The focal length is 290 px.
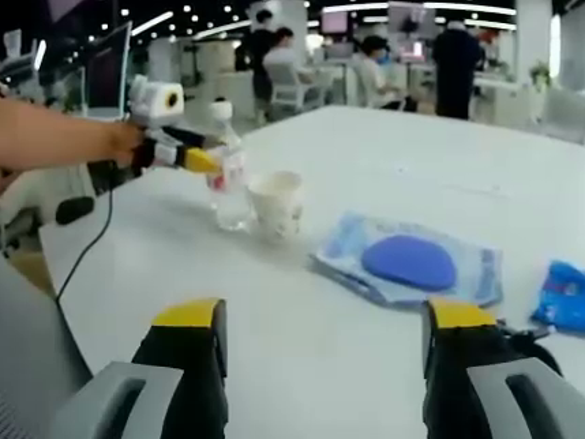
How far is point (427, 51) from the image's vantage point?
8.883 feet

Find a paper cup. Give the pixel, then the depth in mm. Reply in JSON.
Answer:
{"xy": [277, 203], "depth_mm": 342}

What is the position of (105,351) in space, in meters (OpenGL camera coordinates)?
(-0.194, -0.143, -0.231)

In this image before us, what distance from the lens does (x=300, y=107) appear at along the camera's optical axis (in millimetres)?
2940

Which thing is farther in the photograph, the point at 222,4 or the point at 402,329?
the point at 222,4

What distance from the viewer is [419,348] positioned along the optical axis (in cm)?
22.4

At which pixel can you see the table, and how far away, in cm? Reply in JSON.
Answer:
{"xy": [330, 360], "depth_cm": 22.9}

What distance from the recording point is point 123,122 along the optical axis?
373mm

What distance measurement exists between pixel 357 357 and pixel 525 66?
5.971 metres

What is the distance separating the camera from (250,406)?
19.5 cm

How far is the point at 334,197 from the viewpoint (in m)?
0.484

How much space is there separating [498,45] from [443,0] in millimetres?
1453

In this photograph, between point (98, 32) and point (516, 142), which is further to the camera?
point (98, 32)

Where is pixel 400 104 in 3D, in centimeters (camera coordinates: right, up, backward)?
(97.9, 103.9, -235.6)

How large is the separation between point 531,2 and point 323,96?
4.549m

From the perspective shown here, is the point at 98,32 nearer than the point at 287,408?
No

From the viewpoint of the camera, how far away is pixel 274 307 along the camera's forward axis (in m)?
0.289

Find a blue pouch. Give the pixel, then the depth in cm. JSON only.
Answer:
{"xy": [411, 265], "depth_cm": 30.3}

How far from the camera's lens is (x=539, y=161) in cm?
54.0

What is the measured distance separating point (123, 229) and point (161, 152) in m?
0.170
